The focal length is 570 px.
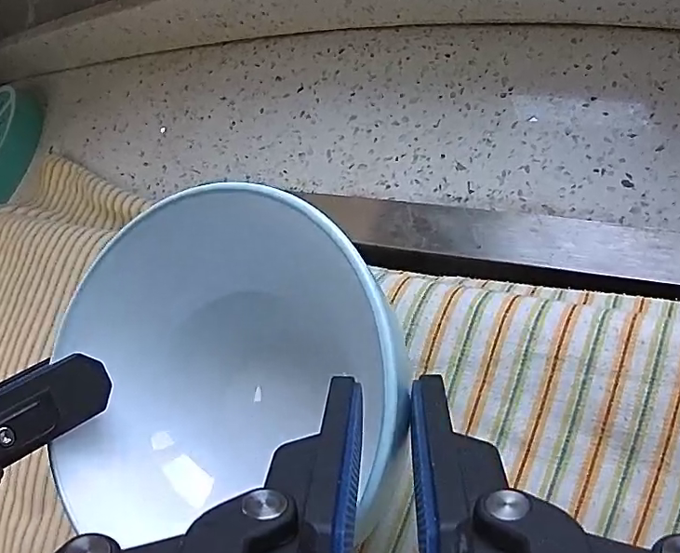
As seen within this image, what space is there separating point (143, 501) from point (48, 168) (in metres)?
0.29

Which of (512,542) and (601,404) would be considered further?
(601,404)

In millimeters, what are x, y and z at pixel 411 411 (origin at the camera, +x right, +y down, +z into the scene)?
(14, 26, 110)

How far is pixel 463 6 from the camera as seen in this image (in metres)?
0.23

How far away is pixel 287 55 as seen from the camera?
0.30 meters

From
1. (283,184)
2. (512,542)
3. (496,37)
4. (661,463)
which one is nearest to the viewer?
(512,542)

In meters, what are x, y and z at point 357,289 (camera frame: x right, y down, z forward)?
(0.004, 0.003, 0.128)

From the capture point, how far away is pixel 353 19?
270mm

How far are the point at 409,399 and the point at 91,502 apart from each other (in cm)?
9.6

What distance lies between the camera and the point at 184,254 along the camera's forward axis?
0.540 feet

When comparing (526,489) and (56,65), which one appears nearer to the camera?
(526,489)

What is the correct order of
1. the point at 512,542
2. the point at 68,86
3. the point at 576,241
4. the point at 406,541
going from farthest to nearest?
the point at 68,86 → the point at 576,241 → the point at 406,541 → the point at 512,542

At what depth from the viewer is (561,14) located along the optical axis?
217 mm

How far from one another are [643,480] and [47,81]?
0.50 metres

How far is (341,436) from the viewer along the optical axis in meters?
0.10

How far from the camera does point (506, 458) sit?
15.3 cm

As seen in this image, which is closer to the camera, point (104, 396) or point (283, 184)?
point (104, 396)

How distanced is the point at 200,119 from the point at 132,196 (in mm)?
58

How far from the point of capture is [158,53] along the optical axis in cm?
36.1

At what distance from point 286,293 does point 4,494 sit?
8.68 inches

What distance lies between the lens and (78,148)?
369 millimetres

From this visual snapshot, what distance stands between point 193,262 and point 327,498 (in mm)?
99

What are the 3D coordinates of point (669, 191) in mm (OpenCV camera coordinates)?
(120, -30, 184)
